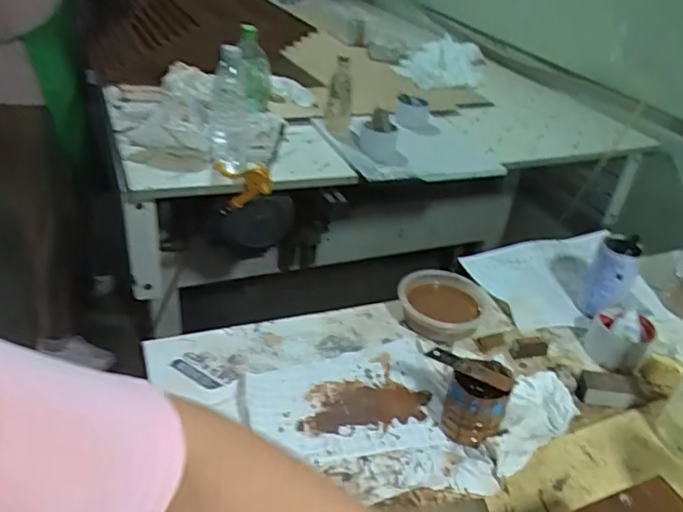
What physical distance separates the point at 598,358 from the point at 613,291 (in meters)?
0.11

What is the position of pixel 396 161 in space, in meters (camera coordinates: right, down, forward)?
(0.126, -0.212, 1.251)

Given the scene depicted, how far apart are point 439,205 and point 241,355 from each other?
1.19 m

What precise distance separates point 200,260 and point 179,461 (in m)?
1.33

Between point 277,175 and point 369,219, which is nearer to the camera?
point 277,175

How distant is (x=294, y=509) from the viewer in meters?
0.27

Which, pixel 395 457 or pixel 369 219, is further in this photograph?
pixel 369 219

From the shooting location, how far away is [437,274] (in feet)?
2.69

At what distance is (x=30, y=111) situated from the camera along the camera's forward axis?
133.1 cm

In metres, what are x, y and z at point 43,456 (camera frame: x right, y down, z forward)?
(-0.112, 0.075, 0.218)

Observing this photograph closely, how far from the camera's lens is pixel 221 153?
42.07 inches

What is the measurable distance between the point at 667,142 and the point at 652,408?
1024mm

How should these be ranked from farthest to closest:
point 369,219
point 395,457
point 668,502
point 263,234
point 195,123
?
point 369,219 > point 263,234 > point 195,123 > point 395,457 > point 668,502

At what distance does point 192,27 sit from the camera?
1239mm

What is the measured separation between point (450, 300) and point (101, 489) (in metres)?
0.64

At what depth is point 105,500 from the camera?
0.23 metres

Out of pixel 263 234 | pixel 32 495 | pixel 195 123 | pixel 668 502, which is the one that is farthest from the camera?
pixel 263 234

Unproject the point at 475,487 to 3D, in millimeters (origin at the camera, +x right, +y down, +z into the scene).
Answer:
(134, 231, 546)

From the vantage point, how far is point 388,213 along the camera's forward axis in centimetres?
176.1

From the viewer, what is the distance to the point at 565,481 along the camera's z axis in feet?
1.85

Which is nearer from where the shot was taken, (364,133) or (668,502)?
(668,502)

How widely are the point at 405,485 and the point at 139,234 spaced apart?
702 mm

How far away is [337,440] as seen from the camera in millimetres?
598
